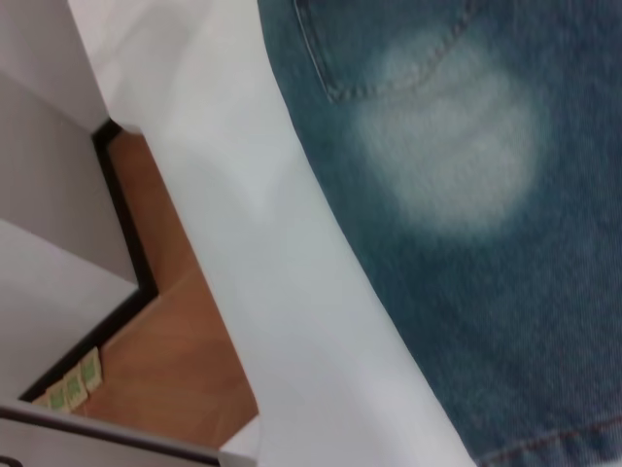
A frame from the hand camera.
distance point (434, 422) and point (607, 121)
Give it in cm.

It's about 17.3 centimeters.

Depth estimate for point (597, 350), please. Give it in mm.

255 millimeters, roughly.

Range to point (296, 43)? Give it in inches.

Estimated at 18.1 inches.

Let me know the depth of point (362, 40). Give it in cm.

Its depth is about 42.2 centimeters.

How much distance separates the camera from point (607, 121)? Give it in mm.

It's roughly 300 millimeters from the lens.

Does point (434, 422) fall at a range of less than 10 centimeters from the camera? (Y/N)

N

